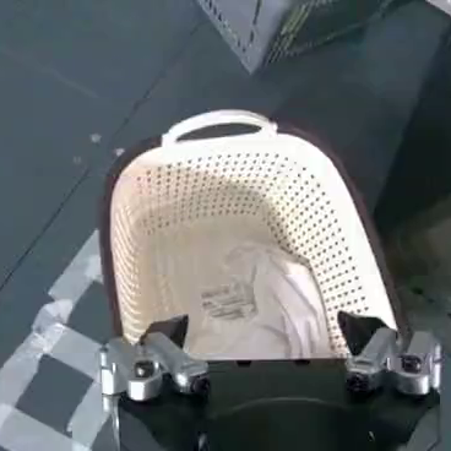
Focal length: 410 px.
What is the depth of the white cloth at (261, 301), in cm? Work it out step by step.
Actual size ≈ 18.3 cm
Endpoints: (204, 301), (321, 301)
Size in pixels = 321 − 204 = 117 px
Distance = focal length × actual size ÷ size in pixels = 410 × 18.3 ÷ 117 = 64.1 cm
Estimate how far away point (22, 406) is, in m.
0.559
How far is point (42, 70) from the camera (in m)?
0.750
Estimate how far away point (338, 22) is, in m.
0.879
